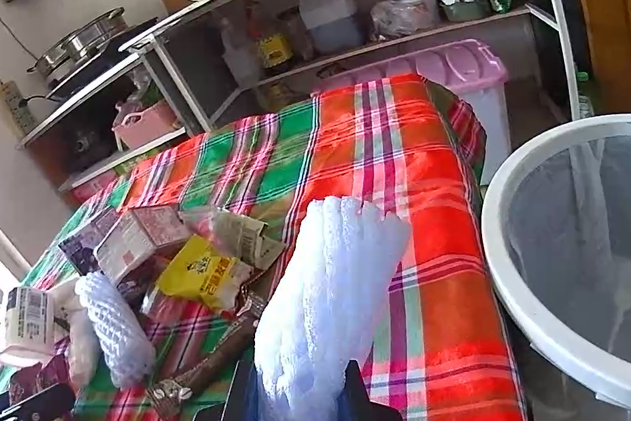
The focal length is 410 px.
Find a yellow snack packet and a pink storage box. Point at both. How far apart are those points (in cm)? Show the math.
Yellow snack packet: at (204, 276), depth ≈ 25.3 cm
Pink storage box: at (134, 129), depth ≈ 112.4 cm
Gap across the image ≈ 60.6 cm
Depth gap = 112.4 - 25.3 = 87.1 cm
Distance = √(gap across the image² + depth gap²) = √(60.6² + 87.1²) = 106.1 cm
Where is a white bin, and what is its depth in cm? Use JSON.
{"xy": [587, 210], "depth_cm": 26.6}
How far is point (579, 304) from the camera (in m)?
0.280
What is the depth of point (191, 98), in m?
1.061
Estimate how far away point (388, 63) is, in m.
1.075
